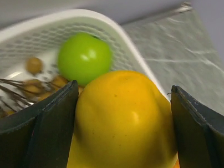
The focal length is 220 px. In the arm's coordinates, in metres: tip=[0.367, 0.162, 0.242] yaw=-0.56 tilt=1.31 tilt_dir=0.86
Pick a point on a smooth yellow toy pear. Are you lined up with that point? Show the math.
Smooth yellow toy pear: at (125, 150)
Spot straight below the gripper: (126, 89)
Error right in the picture ≈ -0.011 m
Error up in the picture ≈ -0.040 m
Picture right, in the arm's axes = (cos(yaw), sin(yaw)) = (cos(-0.56), sin(-0.56)) = (0.847, -0.531)
Picture up, in the arm's axes = (-sin(yaw), cos(yaw)) = (0.531, 0.847)
Move = error right × picture right + error up × picture up = -0.011 × (0.847, -0.531) + (-0.040) × (0.531, 0.847) = (-0.031, -0.028) m
Goal = tip + move = (0.367, 0.162) + (-0.031, -0.028) = (0.336, 0.134) m
Distance to move = √((-0.031)² + (-0.028)²) = 0.042 m
Lined up (within 0.02 m)? 0.042 ≥ 0.02, so no
